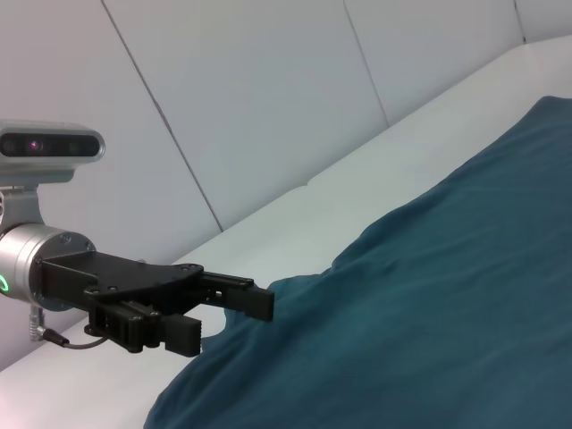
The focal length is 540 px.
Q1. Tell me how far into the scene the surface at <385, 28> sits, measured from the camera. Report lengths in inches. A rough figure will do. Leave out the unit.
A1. 40

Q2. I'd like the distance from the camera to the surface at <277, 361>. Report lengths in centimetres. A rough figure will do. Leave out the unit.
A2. 46

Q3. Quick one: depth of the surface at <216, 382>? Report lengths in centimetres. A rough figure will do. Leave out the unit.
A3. 45

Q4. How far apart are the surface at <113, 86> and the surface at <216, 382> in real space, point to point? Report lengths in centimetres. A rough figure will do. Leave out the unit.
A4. 52

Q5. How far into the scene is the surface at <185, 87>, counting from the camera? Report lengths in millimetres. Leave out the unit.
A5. 857

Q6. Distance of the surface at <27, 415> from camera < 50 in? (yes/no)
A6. yes

